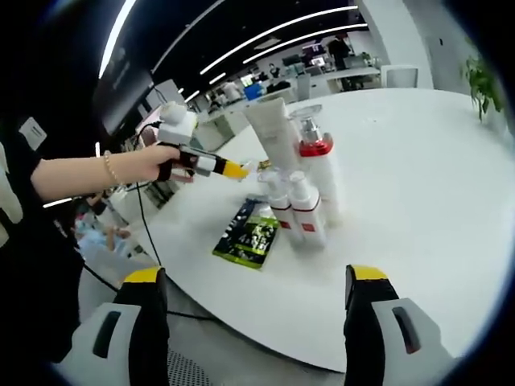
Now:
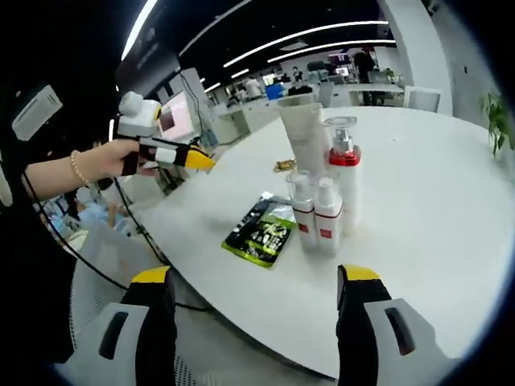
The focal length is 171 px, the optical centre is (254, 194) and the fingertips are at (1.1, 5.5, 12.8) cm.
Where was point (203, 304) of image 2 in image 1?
[205, 313]
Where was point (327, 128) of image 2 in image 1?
[292, 121]
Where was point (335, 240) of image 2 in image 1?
[319, 232]
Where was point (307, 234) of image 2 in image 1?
[291, 230]
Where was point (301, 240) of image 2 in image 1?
[287, 237]
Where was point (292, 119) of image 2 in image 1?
[258, 118]
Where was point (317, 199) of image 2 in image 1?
[292, 194]
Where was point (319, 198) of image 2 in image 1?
[294, 192]
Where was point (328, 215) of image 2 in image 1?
[305, 208]
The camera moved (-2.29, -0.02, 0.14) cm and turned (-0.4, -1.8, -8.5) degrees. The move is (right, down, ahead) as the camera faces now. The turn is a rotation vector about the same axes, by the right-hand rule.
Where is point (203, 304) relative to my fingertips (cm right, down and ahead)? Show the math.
Match in image 1: (205, 313)
Lens distortion: too large to triangulate
Depth by eye: about 23.0 cm
Right of the camera: about -8.5 cm
Down from the camera: about 18.2 cm
Offset = (right, down, depth) - fingertips = (-8.5, 18.2, 23.0) - (1.1, 5.5, 12.8) = (-9.6, 12.7, 10.2) cm
Between the fingers? no
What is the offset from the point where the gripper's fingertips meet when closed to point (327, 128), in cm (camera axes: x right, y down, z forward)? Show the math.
Match in image 1: (292, 121)
Lens distortion: too large to triangulate
Depth by eye: about 17.2 cm
Right of the camera: about 8.4 cm
Down from the camera: about -7.5 cm
Offset = (right, down, depth) - fingertips = (8.4, -7.5, 17.2) - (1.1, 5.5, 12.8) = (7.3, -13.0, 4.4) cm
Between the fingers? no
